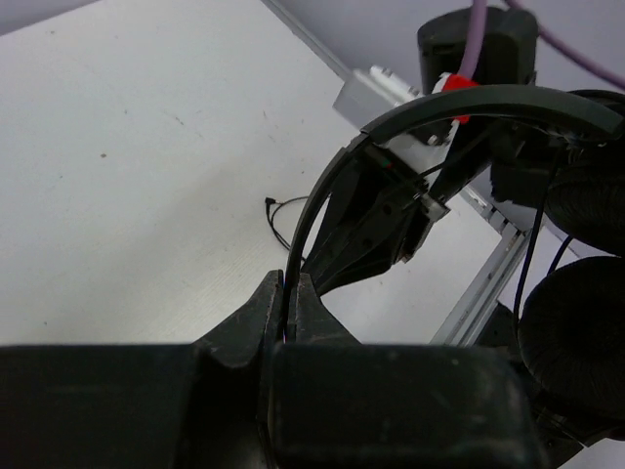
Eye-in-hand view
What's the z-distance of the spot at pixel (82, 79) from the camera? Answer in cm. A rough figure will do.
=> Maybe 51 centimeters.
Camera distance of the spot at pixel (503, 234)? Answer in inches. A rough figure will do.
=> It's about 25 inches away.
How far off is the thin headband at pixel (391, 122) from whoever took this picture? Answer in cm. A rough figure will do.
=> Its depth is about 11 centimeters.
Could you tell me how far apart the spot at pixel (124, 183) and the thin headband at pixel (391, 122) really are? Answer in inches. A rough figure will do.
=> About 18 inches apart.
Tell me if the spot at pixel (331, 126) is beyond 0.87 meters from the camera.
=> no
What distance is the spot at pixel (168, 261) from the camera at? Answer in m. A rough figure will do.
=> Close to 0.47 meters.
